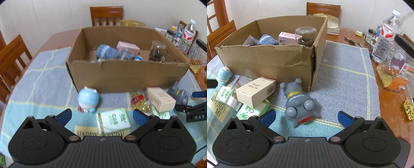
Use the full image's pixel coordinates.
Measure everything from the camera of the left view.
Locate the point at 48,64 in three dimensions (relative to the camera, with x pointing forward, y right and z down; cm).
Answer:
(33.7, -21.5, -8.9)

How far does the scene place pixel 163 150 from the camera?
0.132ft

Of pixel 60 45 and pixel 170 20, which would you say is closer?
pixel 60 45

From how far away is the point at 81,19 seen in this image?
0.967 metres

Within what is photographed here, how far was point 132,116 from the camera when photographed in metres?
0.204

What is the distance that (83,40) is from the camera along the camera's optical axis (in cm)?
31.9

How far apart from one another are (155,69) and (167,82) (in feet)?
0.258

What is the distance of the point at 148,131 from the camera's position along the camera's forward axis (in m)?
0.067

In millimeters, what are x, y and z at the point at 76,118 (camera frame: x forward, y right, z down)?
(206, -58, 72)

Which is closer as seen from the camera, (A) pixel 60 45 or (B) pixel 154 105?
(B) pixel 154 105

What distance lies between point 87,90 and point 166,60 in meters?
0.273

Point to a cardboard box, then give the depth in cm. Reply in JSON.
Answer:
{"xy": [122, 74], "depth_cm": 18.3}

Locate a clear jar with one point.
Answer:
[157,51]

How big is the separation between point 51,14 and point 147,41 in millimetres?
1232

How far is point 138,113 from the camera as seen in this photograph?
4.66 inches

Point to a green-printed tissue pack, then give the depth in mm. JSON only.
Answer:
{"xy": [113, 121], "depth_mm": 179}

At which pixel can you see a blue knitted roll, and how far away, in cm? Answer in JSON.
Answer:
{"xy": [106, 51], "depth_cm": 29.9}

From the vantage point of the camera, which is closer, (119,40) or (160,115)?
(160,115)

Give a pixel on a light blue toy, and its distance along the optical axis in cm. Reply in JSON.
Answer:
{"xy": [88, 99], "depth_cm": 19.4}

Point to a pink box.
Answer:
[127, 47]

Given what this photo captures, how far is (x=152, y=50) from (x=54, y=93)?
322mm

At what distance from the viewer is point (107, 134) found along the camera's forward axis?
0.180m

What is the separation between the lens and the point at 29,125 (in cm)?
7.1
